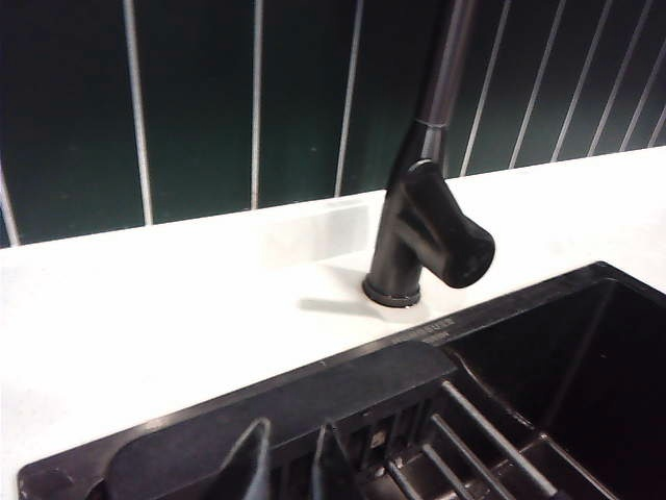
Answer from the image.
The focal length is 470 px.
Input: What's the straight distance from point (532, 128) over to point (48, 340)? Give it in centimetres.
Output: 48.2 centimetres
Input: I wonder if point (302, 232) is further away from the camera than point (48, 340).
Output: Yes
Input: Find the distance between point (134, 57) and the camera. Give it in centimetres.
Output: 27.2 centimetres
